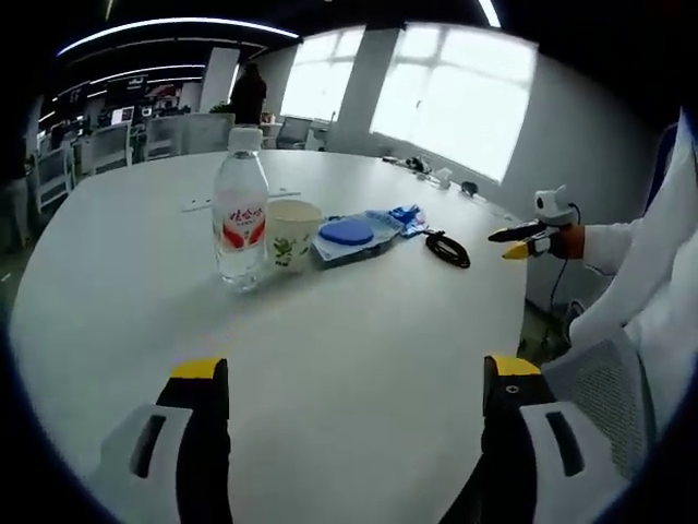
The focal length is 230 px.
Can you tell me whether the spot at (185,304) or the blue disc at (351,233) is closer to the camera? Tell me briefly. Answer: The spot at (185,304).
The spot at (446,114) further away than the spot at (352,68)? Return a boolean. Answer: false
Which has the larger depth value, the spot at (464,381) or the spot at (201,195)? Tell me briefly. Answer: The spot at (201,195), it's more distant.
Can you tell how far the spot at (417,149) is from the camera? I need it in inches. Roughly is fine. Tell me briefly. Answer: Roughly 92 inches from the viewpoint.
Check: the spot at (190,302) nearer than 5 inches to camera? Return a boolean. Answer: false
